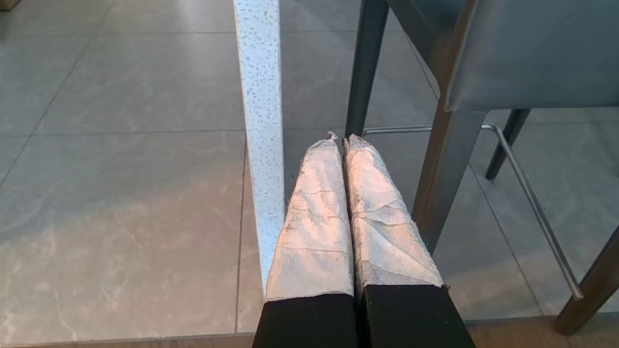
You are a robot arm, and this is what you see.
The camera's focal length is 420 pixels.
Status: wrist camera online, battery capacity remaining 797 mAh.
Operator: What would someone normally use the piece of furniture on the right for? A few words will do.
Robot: Sitting on
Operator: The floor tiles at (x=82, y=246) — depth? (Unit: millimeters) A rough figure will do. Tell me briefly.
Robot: The depth of the floor tiles at (x=82, y=246) is 922 mm.
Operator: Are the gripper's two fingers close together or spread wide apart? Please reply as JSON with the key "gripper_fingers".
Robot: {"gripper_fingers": "close together"}
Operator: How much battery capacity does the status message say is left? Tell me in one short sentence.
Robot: The status message says 797 mAh of battery capacity remains.
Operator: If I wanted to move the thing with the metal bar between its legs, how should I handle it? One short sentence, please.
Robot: Hold it firmly by its frame and lift it rather than dragging it across the floor.
